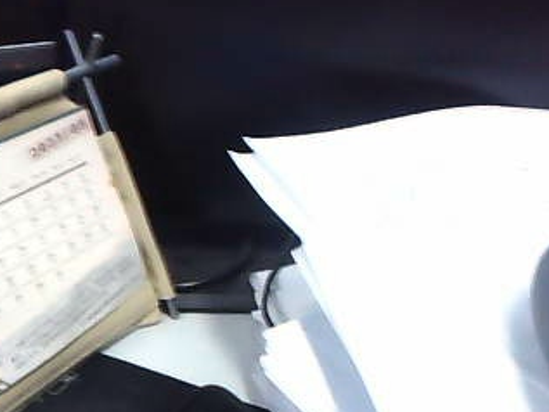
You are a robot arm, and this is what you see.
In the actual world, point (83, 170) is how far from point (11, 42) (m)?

0.108 metres.

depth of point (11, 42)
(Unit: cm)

49.7 centimetres.

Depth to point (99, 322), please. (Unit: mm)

453 millimetres.

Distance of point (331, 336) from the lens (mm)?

315 millimetres.

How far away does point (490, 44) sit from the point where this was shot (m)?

0.483 metres.

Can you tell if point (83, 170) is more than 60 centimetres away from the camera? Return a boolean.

False

